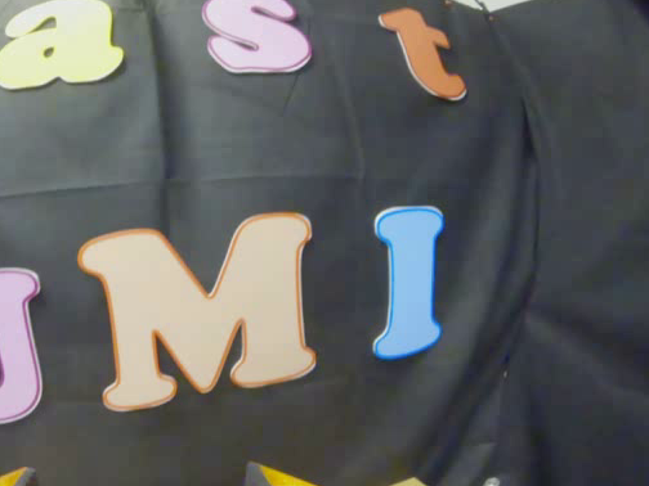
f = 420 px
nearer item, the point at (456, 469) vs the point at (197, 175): the point at (197, 175)
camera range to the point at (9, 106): 516 mm
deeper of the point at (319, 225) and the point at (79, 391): the point at (319, 225)
